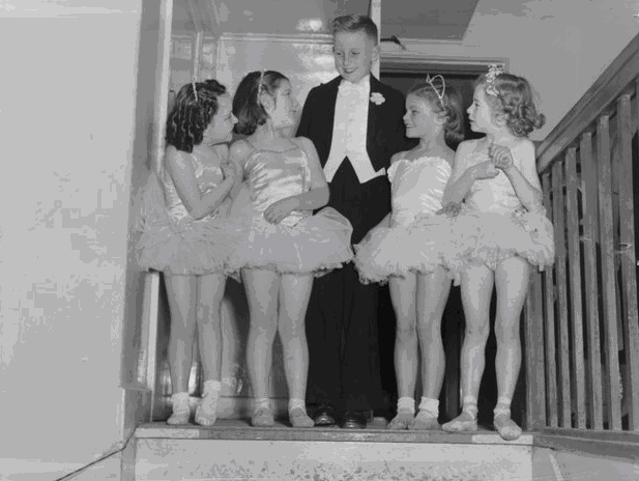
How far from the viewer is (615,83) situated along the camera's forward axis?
7.97ft

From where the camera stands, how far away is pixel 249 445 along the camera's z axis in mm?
2920

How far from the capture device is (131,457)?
2.91 metres

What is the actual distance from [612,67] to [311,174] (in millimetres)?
1172

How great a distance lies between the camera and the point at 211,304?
10.6ft

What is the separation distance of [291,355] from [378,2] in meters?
1.52

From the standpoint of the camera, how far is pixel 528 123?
325cm

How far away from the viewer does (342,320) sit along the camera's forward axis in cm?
346

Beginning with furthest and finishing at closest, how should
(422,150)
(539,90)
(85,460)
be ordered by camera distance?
(539,90), (422,150), (85,460)

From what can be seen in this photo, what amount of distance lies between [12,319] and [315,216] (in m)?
0.96

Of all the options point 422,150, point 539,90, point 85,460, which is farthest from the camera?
point 539,90

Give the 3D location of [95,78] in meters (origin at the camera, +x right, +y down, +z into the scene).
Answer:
(-0.63, -0.45, 2.96)

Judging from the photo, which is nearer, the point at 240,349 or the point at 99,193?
the point at 99,193

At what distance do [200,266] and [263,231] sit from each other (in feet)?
0.72

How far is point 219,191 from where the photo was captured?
10.7ft

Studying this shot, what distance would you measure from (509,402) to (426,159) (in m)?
0.82

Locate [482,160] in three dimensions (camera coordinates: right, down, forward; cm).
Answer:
(49, -24, 320)

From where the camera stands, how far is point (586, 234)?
2.81 meters

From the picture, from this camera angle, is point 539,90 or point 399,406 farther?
point 539,90

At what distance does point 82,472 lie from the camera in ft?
9.16

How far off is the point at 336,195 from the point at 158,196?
0.64m

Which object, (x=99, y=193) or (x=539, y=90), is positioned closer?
(x=99, y=193)

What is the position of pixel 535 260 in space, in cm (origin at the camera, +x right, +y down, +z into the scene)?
(62, 6, 305)
